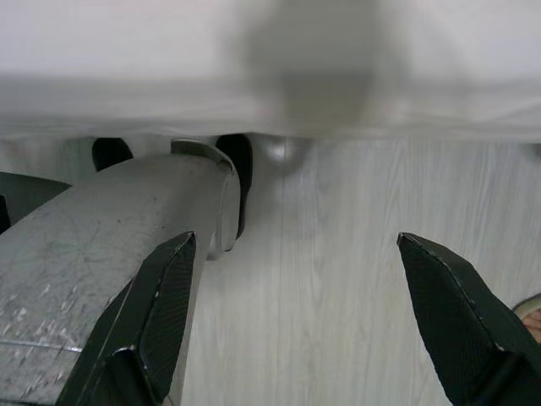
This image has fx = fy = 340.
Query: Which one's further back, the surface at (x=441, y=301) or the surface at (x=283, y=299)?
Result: The surface at (x=283, y=299)
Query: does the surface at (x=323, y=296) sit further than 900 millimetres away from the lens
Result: No
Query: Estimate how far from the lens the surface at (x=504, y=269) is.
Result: ~638 millimetres
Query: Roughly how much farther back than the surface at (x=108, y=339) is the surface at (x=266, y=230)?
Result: ~559 millimetres
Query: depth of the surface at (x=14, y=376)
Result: ~90 millimetres
